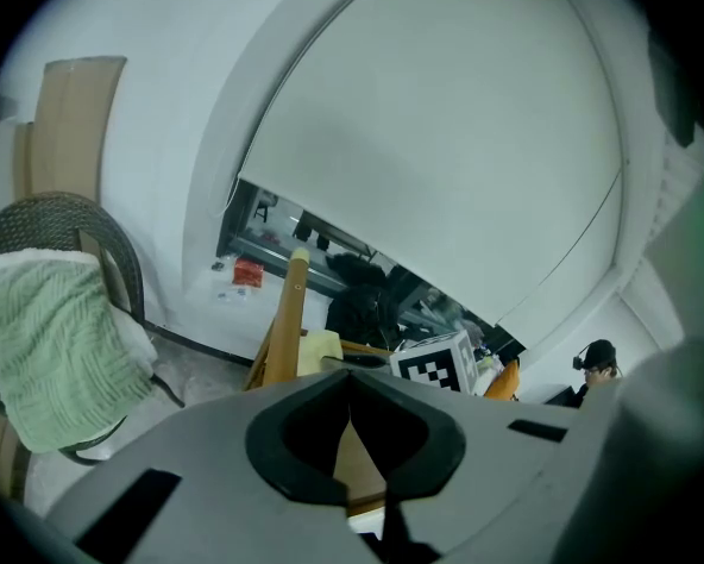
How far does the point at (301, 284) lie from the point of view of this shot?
20.6 centimeters

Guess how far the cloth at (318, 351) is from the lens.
25.0 centimeters

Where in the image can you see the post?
(284, 323)

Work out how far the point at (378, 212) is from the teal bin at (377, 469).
Not in this picture

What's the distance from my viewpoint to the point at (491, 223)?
63.7 centimeters

